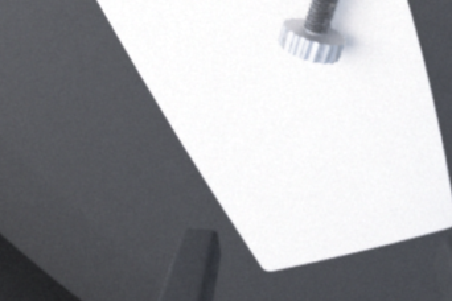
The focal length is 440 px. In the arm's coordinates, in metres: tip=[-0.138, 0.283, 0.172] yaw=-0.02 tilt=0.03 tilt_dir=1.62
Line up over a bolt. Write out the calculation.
Bolt: at (315, 29)
Where the gripper would land: (315, 7)
Gap right in the image ≈ -0.001 m
Gap up in the image ≈ -0.015 m
Image right, in the arm's axes = (cos(yaw), sin(yaw)) = (cos(-0.02), sin(-0.02)) = (1.000, -0.020)
Image up, in the arm's axes = (-sin(yaw), cos(yaw)) = (0.020, 1.000)
Move = gap right × image right + gap up × image up = -0.001 × (1.000, -0.020) + (-0.015) × (0.020, 1.000) = (-0.001, -0.015) m
New position = tip + move = (-0.138, 0.283) + (-0.001, -0.015) = (-0.139, 0.268) m
Length of the move = √((-0.001)² + (-0.015)²) = 0.015 m
Already lined up (within 0.02 m)? 0.015 < 0.02, so yes
